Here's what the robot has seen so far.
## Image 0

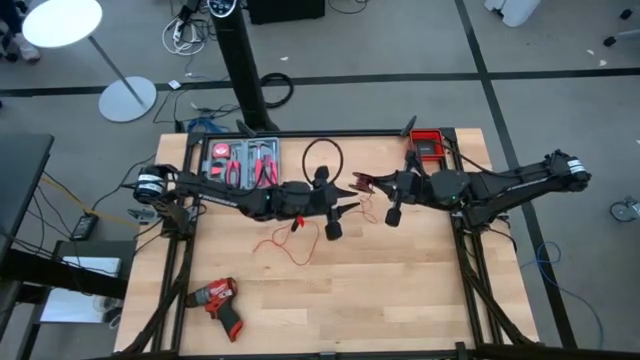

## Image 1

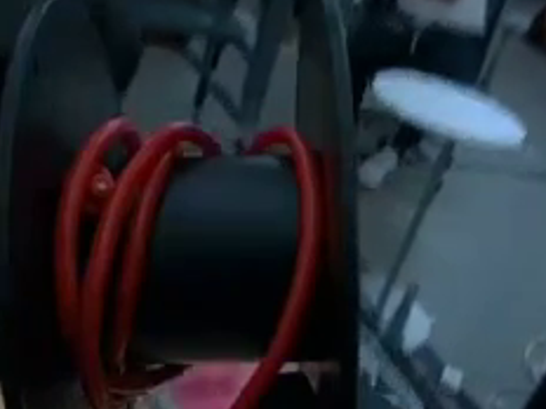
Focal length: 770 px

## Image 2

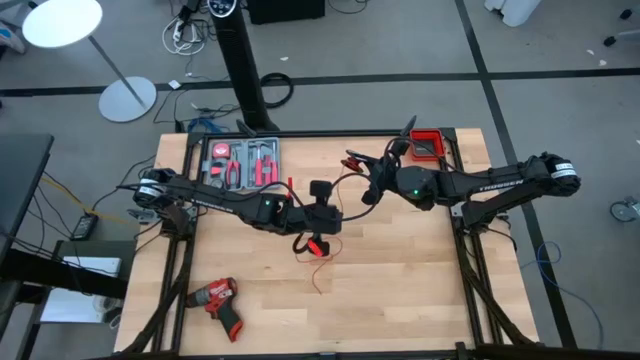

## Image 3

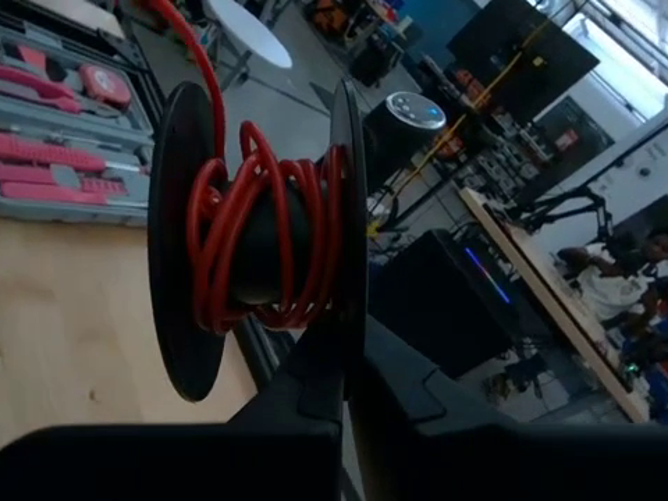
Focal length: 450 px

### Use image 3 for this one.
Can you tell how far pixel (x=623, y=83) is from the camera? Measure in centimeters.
435

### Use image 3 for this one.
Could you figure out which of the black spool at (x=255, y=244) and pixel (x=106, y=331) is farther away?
pixel (x=106, y=331)

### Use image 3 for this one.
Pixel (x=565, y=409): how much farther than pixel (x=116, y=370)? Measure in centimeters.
196

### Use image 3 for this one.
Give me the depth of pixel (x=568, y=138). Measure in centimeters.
460

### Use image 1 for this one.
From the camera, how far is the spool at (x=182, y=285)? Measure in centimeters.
11

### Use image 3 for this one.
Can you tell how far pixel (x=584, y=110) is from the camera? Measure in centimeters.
452

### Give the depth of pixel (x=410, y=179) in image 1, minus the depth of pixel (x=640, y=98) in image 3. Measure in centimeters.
-109

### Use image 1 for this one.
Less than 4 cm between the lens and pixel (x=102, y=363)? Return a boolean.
false

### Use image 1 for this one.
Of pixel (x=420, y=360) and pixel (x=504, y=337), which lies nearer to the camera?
pixel (x=420, y=360)

